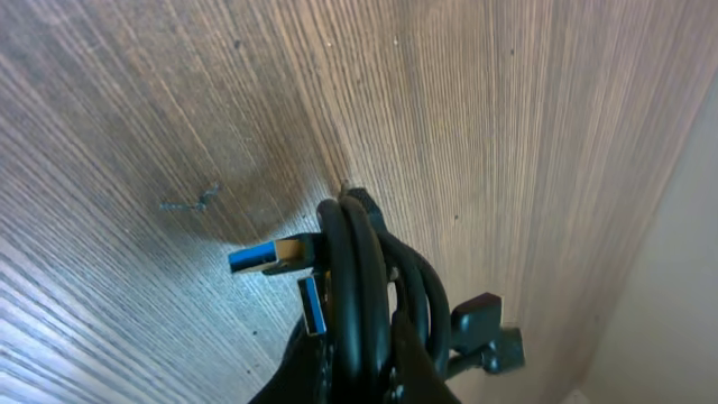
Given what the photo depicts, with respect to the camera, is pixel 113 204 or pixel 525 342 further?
pixel 525 342

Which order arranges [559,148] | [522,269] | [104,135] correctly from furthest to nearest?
[522,269] > [559,148] > [104,135]

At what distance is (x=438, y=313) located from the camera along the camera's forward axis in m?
0.108

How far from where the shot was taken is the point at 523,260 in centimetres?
34.3

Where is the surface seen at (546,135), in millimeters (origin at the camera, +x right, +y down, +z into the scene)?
(134, -49, 260)

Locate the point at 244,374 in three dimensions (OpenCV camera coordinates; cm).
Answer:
(-7.3, 10.9, 23.0)

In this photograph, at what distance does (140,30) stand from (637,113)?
36.4 centimetres

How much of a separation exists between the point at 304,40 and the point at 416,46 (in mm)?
56

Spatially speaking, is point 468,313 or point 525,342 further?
point 525,342

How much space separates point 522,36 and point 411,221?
124 mm

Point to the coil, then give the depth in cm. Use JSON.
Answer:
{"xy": [359, 293], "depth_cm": 7.9}

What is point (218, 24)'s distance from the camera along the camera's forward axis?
12.8 centimetres

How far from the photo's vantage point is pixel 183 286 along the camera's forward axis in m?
0.175

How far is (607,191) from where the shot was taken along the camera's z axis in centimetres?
35.7

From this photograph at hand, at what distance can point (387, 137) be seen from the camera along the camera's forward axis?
190 mm

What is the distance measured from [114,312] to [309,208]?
101 mm

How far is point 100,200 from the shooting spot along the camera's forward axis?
13.8 cm

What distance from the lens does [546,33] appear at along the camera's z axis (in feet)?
0.682
